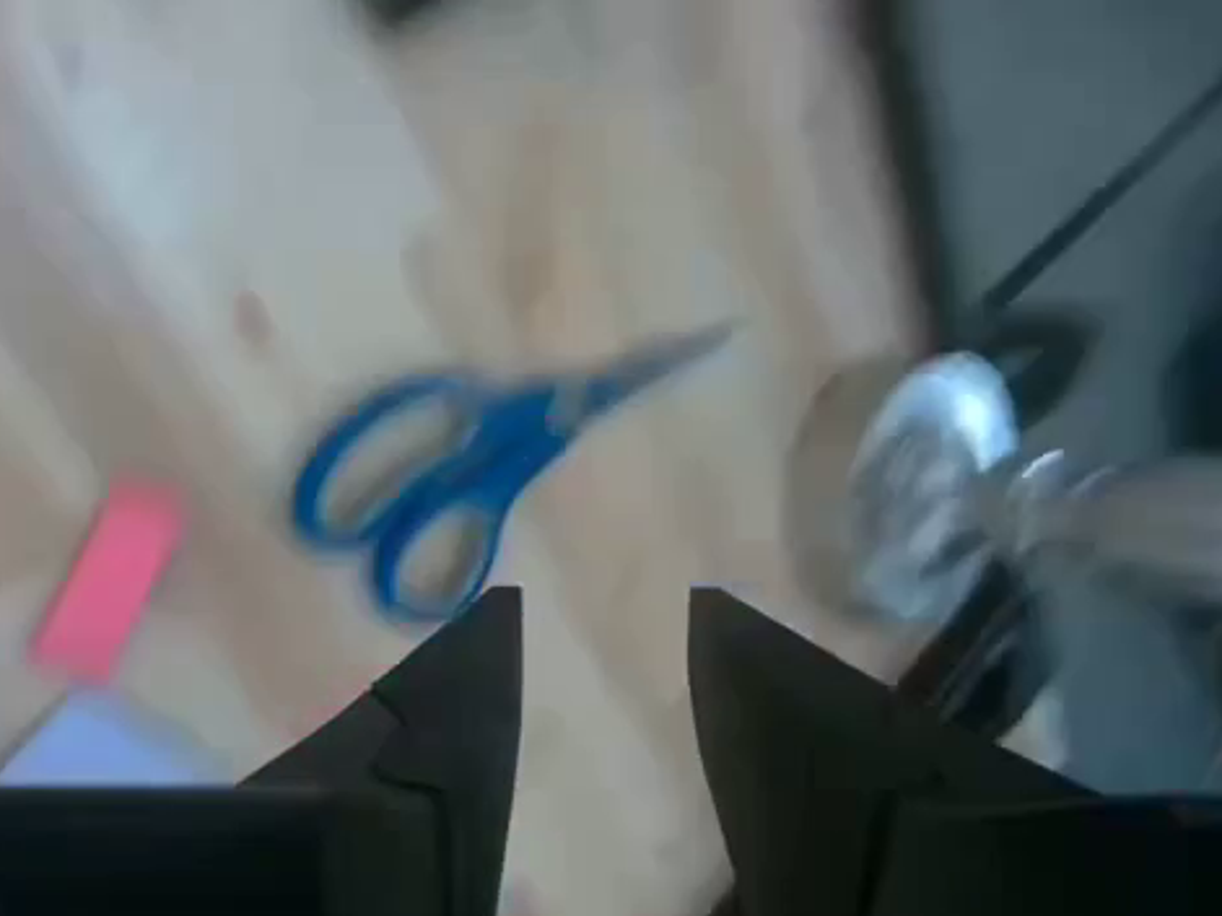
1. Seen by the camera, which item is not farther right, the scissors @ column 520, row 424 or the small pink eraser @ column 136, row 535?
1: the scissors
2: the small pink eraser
2
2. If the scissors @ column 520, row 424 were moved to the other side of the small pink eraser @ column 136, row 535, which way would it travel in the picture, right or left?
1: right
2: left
2
